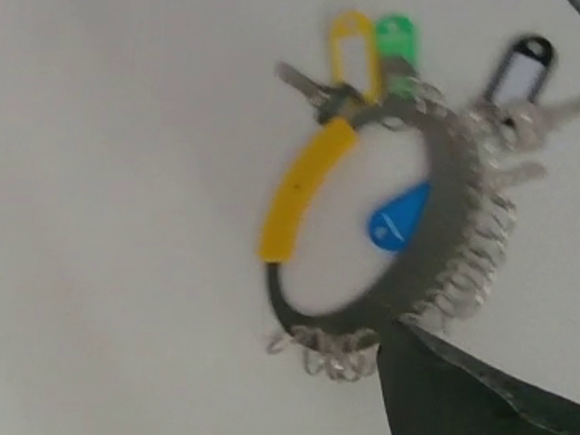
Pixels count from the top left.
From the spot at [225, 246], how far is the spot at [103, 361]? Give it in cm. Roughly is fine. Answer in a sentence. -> The estimated distance from the spot at [103, 361] to the spot at [225, 246] is 9 centimetres.
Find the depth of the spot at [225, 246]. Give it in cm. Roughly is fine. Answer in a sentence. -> The depth of the spot at [225, 246] is 35 centimetres.
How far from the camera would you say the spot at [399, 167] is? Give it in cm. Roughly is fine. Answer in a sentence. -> The distance between the lens and the spot at [399, 167] is 35 centimetres.
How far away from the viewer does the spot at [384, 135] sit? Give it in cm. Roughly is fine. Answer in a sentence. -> In camera coordinates, the spot at [384, 135] has a depth of 36 centimetres.
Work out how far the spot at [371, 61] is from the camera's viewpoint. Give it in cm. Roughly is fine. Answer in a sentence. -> The distance from the camera to the spot at [371, 61] is 36 centimetres.
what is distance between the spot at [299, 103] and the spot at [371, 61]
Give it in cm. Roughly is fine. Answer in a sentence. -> The spot at [299, 103] and the spot at [371, 61] are 4 centimetres apart.
